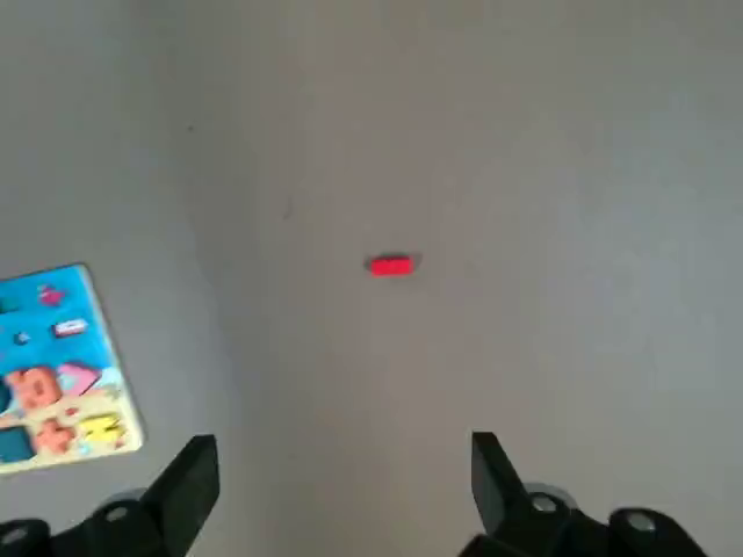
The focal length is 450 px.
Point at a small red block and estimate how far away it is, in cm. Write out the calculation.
Position in the image: (390, 266)
Edges: (368, 265), (415, 265)
Span in the image = 415 - 368 = 47 px
Actual span ≈ 3.6 cm
Distance = focal length · actual span / span in the image = 450 · 3.6 / 47 = 34.5 cm
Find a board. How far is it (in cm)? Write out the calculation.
Position in the image: (67, 411)
Edges: (38, 273), (72, 460)
Span in the image = √((72 - 38)² + (460 - 273)²) = 190 px
Actual span ≈ 18.0 cm
Distance = focal length · actual span / span in the image = 450 · 18.0 / 190 = 42.6 cm
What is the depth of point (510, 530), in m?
0.089
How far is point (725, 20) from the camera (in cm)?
30.3
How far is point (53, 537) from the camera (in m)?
0.099
